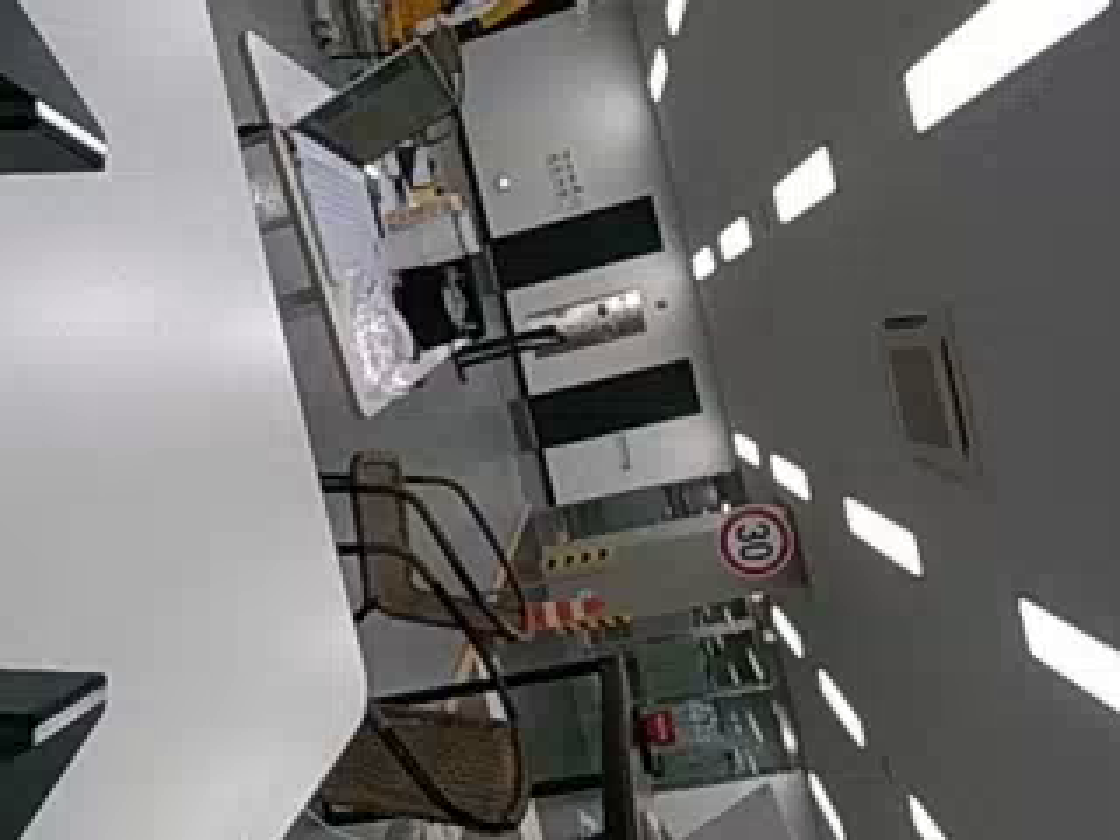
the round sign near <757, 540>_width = 0.42 meters.
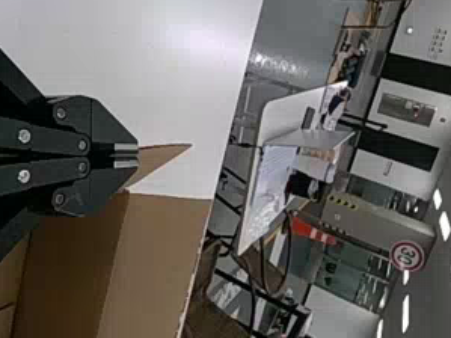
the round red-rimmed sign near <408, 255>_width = 0.44 meters.
